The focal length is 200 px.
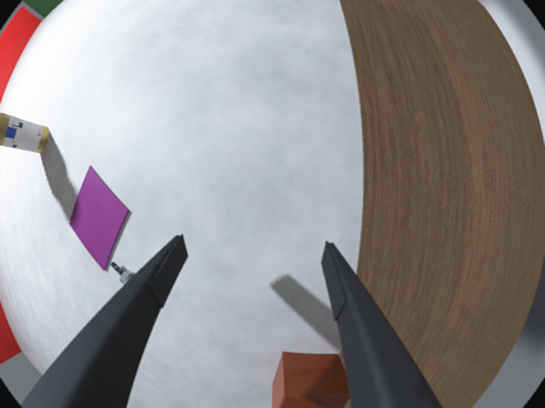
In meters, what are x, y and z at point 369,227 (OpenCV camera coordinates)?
(0.472, 0.113, 0.901)

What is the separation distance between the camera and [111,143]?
0.144 metres

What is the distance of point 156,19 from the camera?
0.142 metres

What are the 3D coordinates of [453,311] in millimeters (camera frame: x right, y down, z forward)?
(1347, 801, 899)

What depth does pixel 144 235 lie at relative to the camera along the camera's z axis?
0.144m

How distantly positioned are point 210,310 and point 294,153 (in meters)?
0.142

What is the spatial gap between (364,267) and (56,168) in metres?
1.120

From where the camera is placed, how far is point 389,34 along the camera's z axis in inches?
34.69

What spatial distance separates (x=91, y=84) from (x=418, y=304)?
5.111 feet

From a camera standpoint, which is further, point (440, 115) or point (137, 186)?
point (440, 115)

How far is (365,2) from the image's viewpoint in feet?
2.879

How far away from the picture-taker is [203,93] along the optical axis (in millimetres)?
142

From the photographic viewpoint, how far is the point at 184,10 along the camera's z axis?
141 millimetres

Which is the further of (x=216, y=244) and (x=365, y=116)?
(x=365, y=116)

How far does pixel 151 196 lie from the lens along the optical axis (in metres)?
0.144

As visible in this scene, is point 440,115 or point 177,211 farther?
point 440,115

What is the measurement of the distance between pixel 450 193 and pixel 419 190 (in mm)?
281
